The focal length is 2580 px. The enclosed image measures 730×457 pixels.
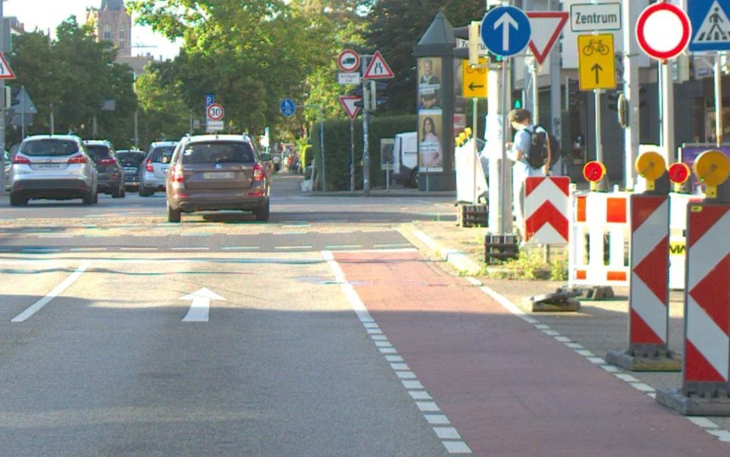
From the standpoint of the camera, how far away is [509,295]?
26.1m

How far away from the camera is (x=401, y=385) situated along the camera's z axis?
1648cm

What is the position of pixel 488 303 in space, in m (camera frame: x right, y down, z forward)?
(1.20, 0.72, 25.11)

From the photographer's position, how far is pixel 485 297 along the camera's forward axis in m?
26.0

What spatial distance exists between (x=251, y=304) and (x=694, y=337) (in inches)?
399

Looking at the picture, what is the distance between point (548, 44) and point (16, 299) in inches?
306

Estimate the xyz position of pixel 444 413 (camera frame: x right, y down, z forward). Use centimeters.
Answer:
(46, 106, 1495)

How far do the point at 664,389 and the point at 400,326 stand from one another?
18.0 feet

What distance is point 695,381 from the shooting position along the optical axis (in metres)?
14.9

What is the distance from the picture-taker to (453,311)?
2402cm

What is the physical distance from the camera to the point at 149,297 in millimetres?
25799

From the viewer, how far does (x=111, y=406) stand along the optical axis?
15.1 meters

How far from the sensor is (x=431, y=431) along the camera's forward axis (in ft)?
45.6

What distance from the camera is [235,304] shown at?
24612 mm

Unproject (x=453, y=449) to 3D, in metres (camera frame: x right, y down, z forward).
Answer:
(0.44, 1.10, 13.03)
